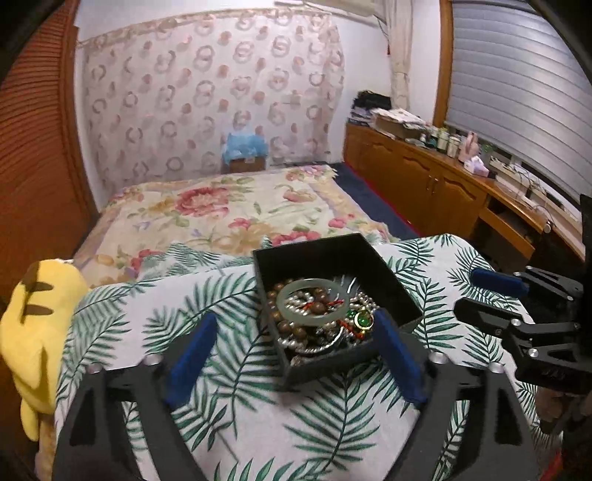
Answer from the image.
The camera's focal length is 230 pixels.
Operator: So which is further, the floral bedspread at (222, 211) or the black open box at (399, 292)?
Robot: floral bedspread
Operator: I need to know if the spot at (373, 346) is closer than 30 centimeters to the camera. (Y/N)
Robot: Y
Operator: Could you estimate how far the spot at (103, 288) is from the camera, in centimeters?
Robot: 23.4
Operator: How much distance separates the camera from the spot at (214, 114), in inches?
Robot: 60.7
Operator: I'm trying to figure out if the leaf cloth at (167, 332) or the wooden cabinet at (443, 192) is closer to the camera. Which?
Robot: leaf cloth
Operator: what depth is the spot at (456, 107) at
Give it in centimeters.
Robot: 120.3
